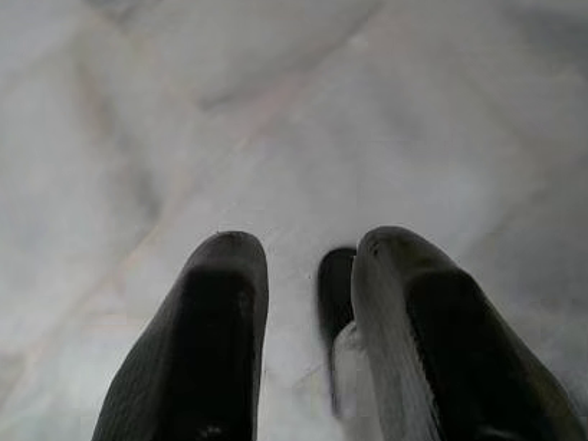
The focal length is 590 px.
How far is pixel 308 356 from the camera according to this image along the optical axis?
2.114 feet

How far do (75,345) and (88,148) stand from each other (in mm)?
234

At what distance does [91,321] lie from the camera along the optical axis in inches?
26.40

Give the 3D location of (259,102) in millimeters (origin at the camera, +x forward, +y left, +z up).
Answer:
(670, 40, 136)

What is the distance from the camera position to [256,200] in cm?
66.3

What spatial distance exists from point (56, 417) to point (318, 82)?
0.493 metres

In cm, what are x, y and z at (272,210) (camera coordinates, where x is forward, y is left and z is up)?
(66.1, 2.5, 1.1)

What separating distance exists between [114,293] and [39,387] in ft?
0.468

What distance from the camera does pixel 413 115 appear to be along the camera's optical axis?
2.144ft

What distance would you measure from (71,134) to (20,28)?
0.176m

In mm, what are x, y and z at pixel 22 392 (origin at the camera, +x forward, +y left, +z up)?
(675, 321, -204)

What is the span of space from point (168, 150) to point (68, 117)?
0.140 meters

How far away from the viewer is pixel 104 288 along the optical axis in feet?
2.203

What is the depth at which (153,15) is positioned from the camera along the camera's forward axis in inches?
27.42

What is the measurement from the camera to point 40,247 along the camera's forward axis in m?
0.684

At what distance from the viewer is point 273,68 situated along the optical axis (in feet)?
2.207

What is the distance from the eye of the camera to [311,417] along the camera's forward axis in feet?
2.088

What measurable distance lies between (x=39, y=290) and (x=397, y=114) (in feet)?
1.528
